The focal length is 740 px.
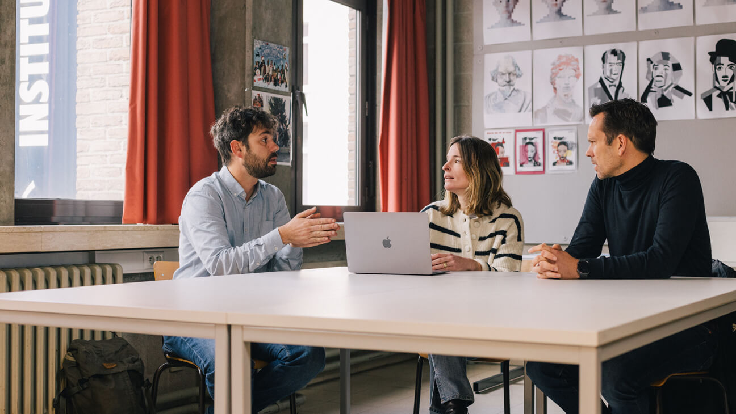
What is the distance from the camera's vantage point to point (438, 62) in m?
4.71

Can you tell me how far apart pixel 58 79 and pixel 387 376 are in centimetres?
232

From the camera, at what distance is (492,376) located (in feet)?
13.3

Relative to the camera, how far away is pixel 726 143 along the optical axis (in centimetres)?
406

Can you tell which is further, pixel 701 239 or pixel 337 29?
pixel 337 29

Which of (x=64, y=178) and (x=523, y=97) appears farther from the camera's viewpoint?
(x=523, y=97)

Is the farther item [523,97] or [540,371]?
[523,97]

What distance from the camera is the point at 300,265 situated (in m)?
2.75

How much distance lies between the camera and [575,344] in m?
1.14

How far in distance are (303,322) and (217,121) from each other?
5.61 ft

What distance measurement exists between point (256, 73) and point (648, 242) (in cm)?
201

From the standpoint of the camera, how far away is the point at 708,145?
410cm

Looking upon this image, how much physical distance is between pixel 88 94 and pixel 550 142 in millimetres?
2658

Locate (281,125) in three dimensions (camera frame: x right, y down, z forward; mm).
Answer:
(-437, -417, 3768)

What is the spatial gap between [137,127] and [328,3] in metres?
1.83

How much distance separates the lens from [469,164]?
9.59ft

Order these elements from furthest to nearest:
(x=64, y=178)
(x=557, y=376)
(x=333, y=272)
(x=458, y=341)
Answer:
(x=64, y=178) > (x=333, y=272) > (x=557, y=376) > (x=458, y=341)

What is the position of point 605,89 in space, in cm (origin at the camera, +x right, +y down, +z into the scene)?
(139, -69, 432)

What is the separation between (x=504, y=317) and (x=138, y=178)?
6.64 ft

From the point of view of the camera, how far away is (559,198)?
175 inches

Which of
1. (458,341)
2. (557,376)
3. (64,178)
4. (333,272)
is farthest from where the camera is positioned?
(64,178)

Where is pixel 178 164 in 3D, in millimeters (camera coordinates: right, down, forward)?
(-784, -177, 3059)

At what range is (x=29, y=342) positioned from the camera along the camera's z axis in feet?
8.33
